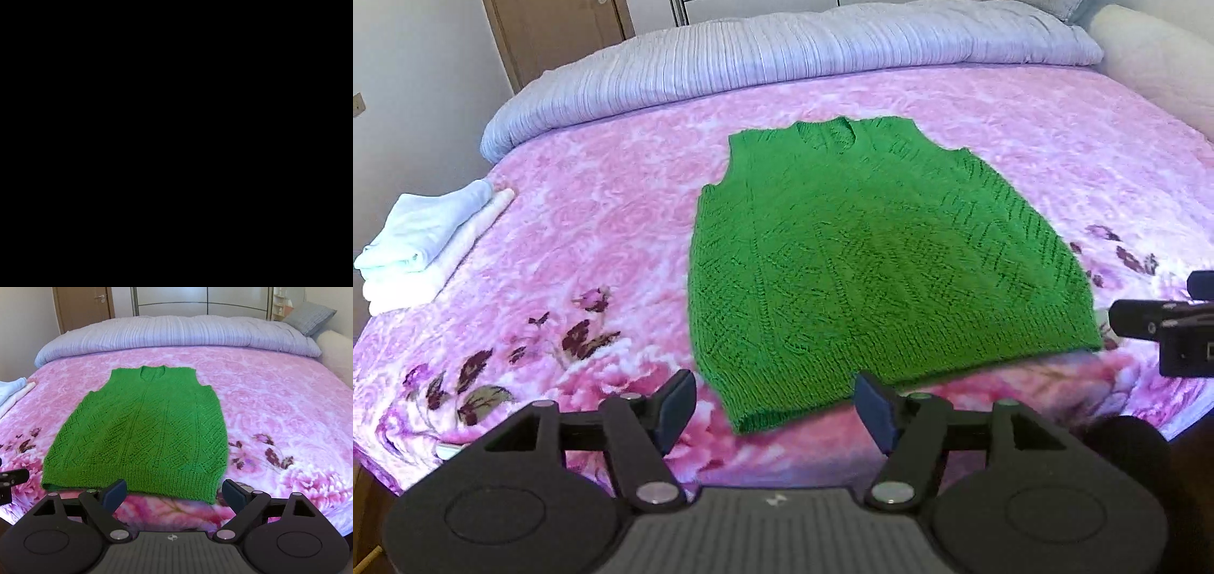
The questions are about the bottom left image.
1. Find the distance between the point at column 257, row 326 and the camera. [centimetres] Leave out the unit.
89.1
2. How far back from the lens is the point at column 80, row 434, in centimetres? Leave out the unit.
36.0
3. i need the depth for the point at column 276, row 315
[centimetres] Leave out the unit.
147.7
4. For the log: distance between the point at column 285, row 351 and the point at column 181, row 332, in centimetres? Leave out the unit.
64.2
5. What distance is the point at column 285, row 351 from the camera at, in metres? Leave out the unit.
0.885
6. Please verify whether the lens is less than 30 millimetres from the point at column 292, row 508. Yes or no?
No
